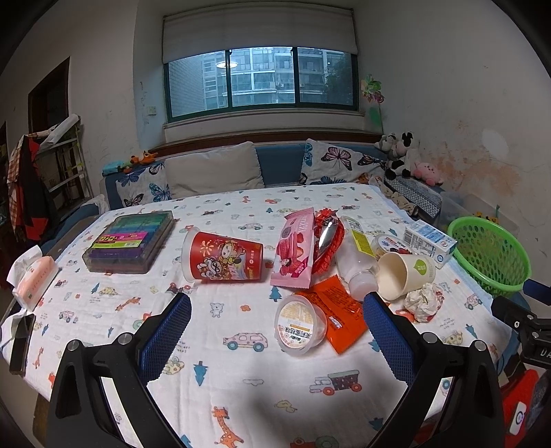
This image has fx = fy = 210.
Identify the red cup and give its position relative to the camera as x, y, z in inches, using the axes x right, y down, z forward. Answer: (-3.7, 1.2, 11.6)
